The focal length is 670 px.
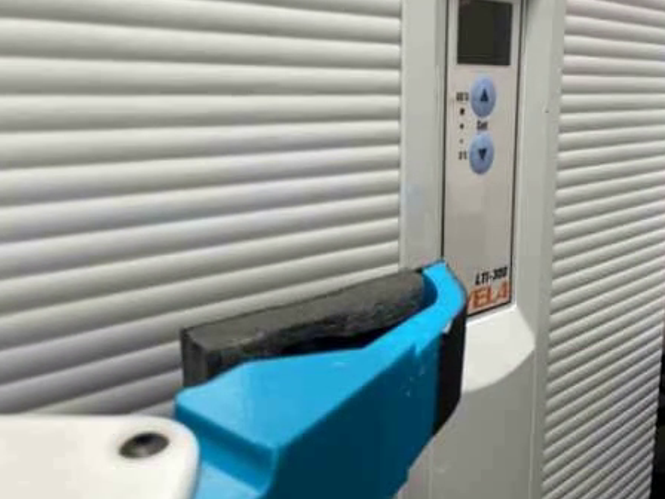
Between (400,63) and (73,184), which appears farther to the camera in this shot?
(400,63)

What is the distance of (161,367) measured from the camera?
0.158m

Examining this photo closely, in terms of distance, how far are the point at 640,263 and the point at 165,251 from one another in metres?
0.232

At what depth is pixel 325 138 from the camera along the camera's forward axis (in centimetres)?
17.5

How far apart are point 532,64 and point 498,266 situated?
71 mm

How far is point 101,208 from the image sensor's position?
0.142 meters

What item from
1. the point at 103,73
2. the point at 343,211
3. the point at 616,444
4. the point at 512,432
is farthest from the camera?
the point at 616,444

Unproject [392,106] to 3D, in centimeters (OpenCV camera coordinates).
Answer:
(1.7, -4.1, 18.7)

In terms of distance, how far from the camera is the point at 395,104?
18.8cm

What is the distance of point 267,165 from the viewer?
0.541 feet

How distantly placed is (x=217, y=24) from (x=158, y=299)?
6.4cm

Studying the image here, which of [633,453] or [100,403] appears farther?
[633,453]

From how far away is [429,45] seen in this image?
0.629 ft

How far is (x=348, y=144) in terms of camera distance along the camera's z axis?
180mm

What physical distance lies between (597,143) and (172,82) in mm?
182

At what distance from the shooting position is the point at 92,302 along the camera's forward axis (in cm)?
14.5

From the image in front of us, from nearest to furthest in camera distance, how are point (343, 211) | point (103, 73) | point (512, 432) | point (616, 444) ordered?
point (103, 73) → point (343, 211) → point (512, 432) → point (616, 444)

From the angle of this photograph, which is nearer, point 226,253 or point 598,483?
point 226,253

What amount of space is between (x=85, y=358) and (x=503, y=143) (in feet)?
0.488

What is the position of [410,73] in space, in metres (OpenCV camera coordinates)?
(0.022, -0.051, 0.189)

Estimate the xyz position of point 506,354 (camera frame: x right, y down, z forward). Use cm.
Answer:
(6.2, 3.7, 24.1)

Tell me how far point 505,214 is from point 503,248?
0.041ft

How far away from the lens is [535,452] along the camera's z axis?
26.3 centimetres
